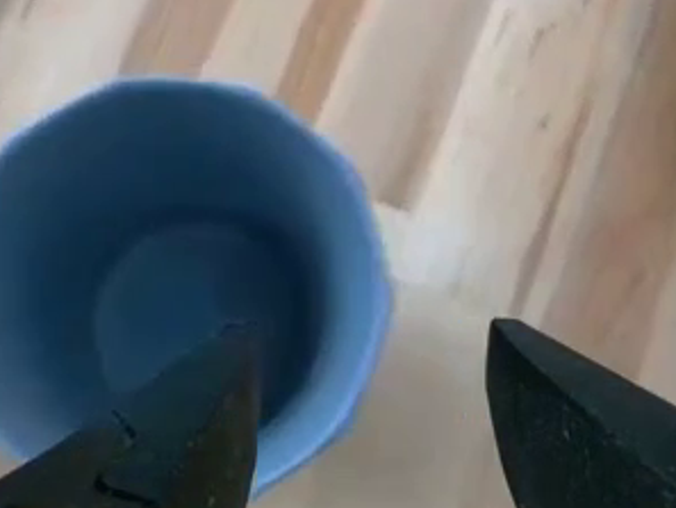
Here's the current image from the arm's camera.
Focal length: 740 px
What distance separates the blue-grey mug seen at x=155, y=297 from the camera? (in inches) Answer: About 8in
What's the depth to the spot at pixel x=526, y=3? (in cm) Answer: About 27cm
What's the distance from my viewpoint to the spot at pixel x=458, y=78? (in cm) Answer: About 26cm
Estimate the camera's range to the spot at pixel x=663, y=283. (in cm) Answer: About 26cm
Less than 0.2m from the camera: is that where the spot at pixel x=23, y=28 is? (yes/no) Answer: No
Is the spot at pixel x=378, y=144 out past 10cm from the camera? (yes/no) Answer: Yes
